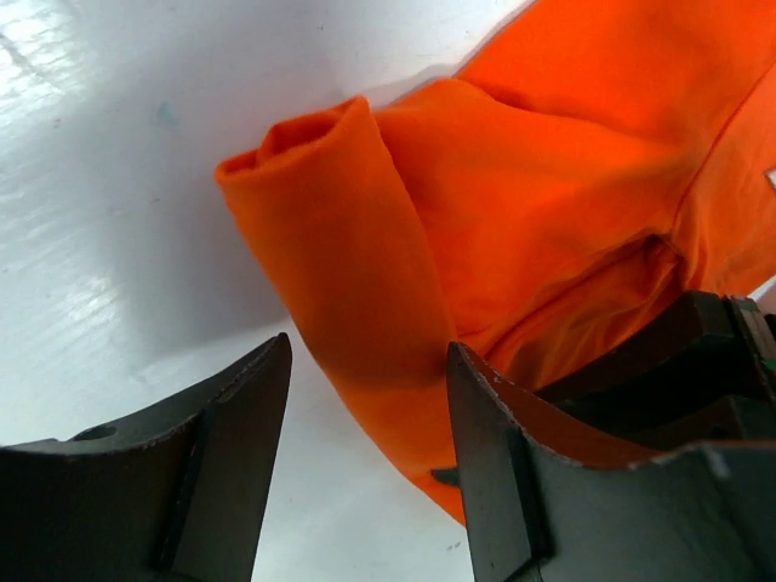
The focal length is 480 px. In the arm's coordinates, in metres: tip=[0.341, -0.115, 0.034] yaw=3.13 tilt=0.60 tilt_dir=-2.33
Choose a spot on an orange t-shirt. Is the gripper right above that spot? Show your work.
Orange t-shirt: pixel (524, 209)
Spot straight below the gripper: (367, 350)
Error right in the picture ≈ 0.065 m
Error up in the picture ≈ 0.036 m
Picture right, in the arm's axes = (cos(yaw), sin(yaw)) = (cos(3.13), sin(3.13)) = (-1.000, 0.012)
Picture up, in the arm's axes = (-sin(yaw), cos(yaw)) = (-0.012, -1.000)
Move = error right × picture right + error up × picture up = 0.065 × (-1.000, 0.012) + 0.036 × (-0.012, -1.000) = (-0.065, -0.035) m
New position = tip + move = (0.341, -0.115) + (-0.065, -0.035) = (0.276, -0.150) m
Length of the move = √((-0.065)² + (-0.035)²) = 0.074 m
Lined up (within 0.02 m)? 0.074 ≥ 0.02, so no
